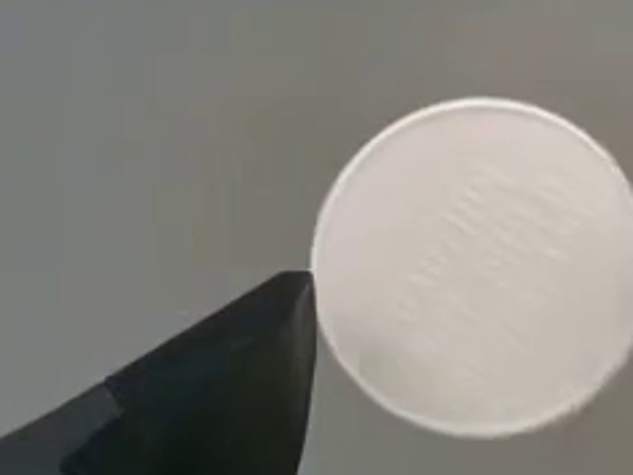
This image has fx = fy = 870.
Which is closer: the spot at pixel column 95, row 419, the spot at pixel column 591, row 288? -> The spot at pixel column 95, row 419
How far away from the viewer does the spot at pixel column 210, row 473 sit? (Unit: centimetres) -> 7.6 centimeters
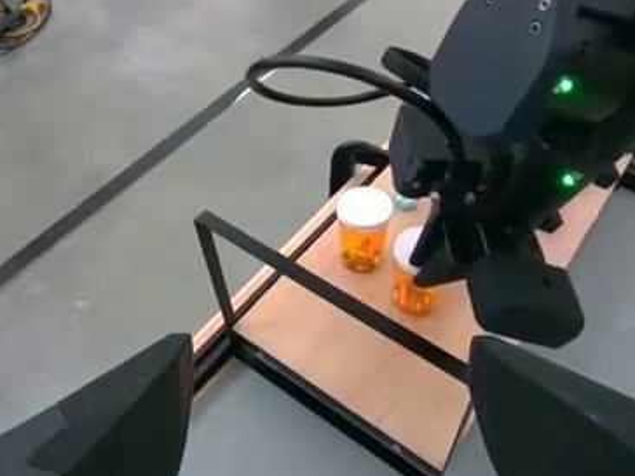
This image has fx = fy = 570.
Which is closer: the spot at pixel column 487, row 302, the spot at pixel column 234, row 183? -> The spot at pixel column 487, row 302
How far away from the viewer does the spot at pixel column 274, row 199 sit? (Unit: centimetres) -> 182.3 centimeters
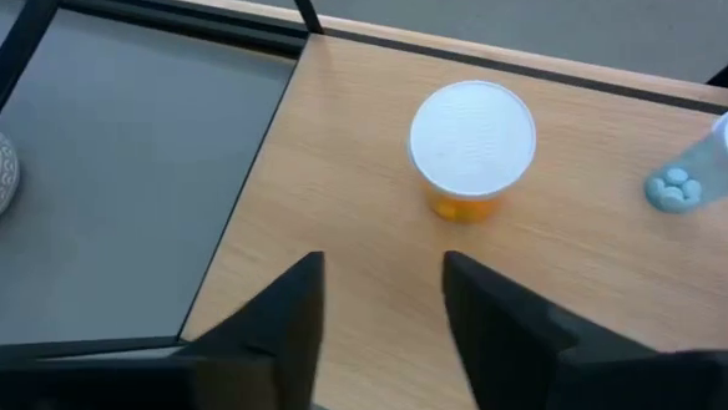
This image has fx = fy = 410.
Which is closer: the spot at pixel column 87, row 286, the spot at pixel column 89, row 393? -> The spot at pixel column 89, row 393
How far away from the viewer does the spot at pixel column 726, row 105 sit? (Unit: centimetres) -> 22.7 centimeters
